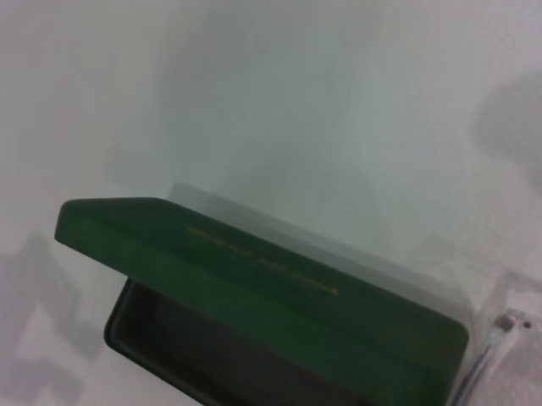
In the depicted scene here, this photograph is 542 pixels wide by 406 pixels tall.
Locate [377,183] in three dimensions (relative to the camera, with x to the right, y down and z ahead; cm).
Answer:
(4.9, -1.0, 24.9)

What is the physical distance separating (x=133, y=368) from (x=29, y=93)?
206mm

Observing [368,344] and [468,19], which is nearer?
[368,344]

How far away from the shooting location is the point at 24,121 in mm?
352

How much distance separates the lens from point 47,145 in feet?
1.11

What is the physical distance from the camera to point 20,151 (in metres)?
0.35

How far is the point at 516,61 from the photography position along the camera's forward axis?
240 millimetres

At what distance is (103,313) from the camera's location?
0.953ft

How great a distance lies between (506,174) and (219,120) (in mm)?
151

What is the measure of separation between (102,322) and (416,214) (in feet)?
0.59

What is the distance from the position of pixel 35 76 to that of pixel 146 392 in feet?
0.75

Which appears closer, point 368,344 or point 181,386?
point 368,344

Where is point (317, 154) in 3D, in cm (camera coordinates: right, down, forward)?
(2.1, -2.6, 26.3)

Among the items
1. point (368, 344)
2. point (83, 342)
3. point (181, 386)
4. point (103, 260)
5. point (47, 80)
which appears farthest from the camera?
point (47, 80)

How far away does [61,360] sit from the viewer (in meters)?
0.29

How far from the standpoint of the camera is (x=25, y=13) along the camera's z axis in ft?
1.24

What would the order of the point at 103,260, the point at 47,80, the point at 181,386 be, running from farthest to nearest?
the point at 47,80 > the point at 181,386 > the point at 103,260

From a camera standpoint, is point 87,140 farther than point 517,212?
Yes

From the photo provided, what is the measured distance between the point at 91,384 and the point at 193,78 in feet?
0.60

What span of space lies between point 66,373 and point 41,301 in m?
0.05

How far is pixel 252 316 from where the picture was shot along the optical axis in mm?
176

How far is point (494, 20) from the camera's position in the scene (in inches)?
9.80

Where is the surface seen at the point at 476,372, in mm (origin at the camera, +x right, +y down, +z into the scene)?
(83, 69, 214)
